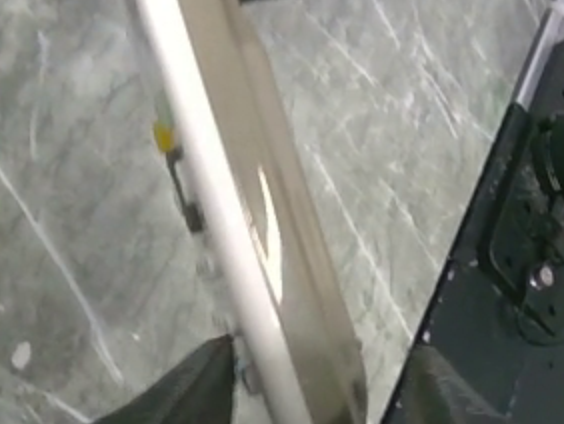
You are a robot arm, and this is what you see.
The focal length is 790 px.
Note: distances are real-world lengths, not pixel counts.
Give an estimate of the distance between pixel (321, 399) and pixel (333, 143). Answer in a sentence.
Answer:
The vector from pixel (321, 399) to pixel (333, 143) has a length of 0.225 m.
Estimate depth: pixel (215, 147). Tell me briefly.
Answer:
Pixel (215, 147) lies at roughly 0.133 m from the camera.
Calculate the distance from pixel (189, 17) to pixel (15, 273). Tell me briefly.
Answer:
The straight-line distance between pixel (189, 17) and pixel (15, 273) is 0.139 m.
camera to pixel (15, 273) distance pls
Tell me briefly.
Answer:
The z-distance from the camera to pixel (15, 273) is 0.245 m.
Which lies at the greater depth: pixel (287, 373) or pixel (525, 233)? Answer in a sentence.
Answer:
Between pixel (525, 233) and pixel (287, 373), the one that lies farther from the camera is pixel (525, 233).
